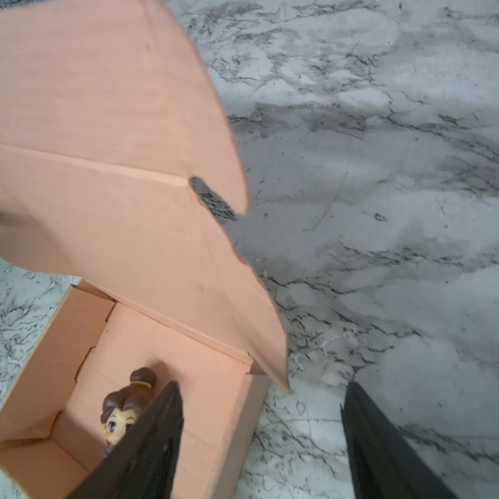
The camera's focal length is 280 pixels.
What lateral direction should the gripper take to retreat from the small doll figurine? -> right
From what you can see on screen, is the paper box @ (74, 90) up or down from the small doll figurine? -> up
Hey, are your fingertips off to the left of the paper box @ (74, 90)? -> Nope
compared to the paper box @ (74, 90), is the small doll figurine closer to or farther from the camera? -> farther
